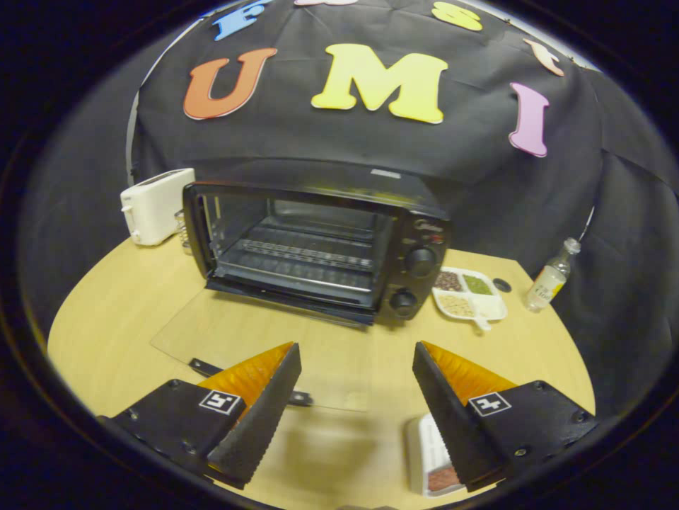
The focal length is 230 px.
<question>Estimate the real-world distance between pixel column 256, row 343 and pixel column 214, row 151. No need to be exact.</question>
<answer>62 cm</answer>
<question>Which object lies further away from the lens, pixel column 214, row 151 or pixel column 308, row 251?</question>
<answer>pixel column 214, row 151</answer>
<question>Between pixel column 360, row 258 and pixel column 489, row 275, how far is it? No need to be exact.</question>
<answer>33 cm</answer>
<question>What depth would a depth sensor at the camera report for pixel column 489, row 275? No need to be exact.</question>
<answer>46 cm</answer>
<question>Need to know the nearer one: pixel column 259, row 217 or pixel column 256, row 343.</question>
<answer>pixel column 256, row 343</answer>
